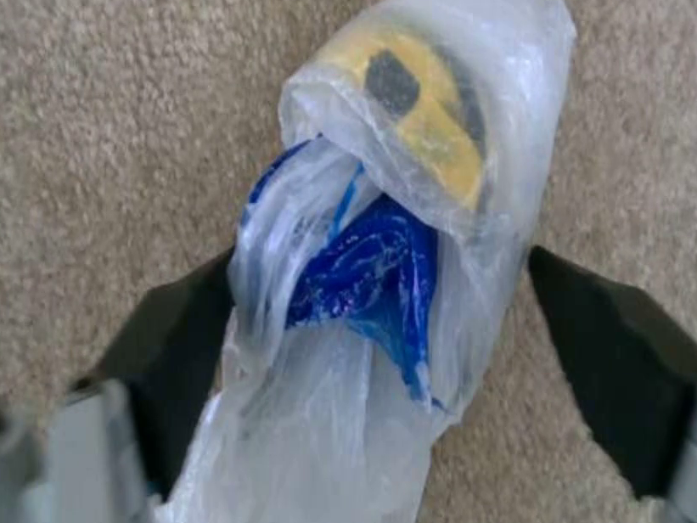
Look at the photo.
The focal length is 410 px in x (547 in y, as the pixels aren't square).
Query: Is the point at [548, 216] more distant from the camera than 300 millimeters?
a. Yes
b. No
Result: b
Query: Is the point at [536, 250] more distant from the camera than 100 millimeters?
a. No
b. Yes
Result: b
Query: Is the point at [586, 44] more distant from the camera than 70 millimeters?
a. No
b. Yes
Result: b
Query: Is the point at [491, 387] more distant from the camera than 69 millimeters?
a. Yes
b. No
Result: a
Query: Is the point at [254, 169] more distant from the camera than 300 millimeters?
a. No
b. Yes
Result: a
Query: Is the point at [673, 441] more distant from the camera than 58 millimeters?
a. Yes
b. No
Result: a
